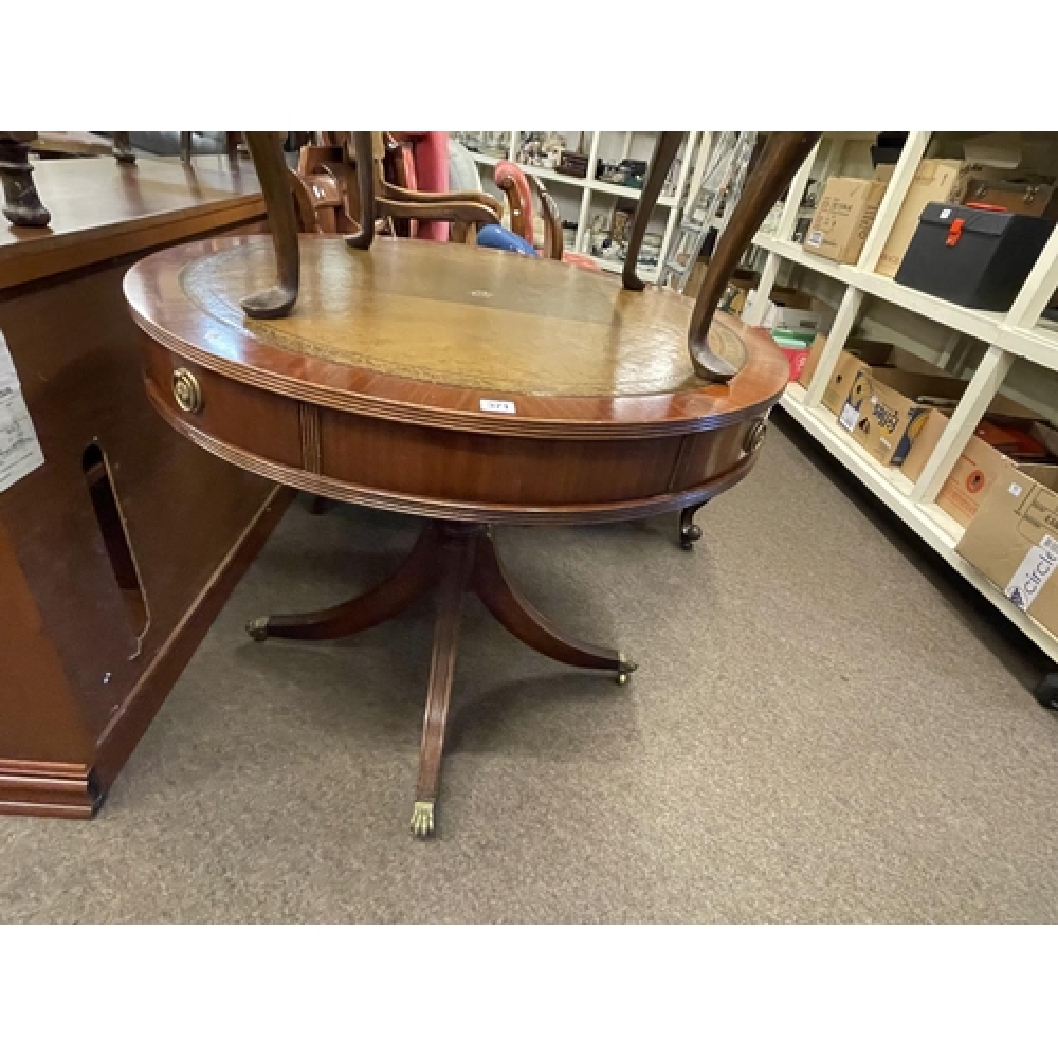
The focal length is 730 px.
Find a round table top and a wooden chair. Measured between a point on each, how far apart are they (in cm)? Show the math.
Round table top: at (455, 337), depth: about 119.1 cm
Wooden chair: at (384, 189), depth: about 218.2 cm
Difference in the image plane: about 76.7 cm
Depth difference = 218.2 - 119.1 = 99.1 cm
Total distance = sqrt(difference in the image plane^2 + depth difference^2) = sqrt(76.7^2 + 99.1^2) = 125.3 cm
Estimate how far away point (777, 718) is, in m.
1.878
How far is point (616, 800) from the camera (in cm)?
161.4
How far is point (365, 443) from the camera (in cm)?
100.7
